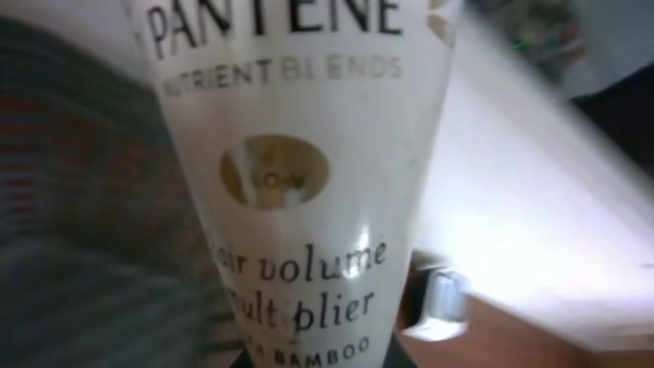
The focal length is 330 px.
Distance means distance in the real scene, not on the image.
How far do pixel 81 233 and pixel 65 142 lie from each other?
117mm

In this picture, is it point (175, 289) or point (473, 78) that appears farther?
point (175, 289)

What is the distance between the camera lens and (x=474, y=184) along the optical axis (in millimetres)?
482

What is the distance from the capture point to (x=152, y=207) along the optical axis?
0.443m

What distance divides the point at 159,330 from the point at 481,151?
0.450 m

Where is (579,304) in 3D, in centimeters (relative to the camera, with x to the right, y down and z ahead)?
(59.6, 28.0, 77.6)

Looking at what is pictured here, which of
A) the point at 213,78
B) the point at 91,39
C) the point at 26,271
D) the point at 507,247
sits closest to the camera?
the point at 213,78

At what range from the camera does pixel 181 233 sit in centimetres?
45.5

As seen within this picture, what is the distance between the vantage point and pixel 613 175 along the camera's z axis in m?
0.439

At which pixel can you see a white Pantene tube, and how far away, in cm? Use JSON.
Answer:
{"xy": [296, 184], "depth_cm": 6.4}

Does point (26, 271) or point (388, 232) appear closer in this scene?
point (388, 232)

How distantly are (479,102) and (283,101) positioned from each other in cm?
36.9

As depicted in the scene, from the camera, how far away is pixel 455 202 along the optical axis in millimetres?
524

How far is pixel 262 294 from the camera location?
0.223 feet

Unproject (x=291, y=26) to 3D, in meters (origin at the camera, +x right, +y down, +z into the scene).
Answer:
(-0.006, -0.028, 0.058)

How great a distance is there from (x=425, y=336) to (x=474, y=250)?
19.2 centimetres

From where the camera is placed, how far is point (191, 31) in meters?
0.059

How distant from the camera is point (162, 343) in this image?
374 mm
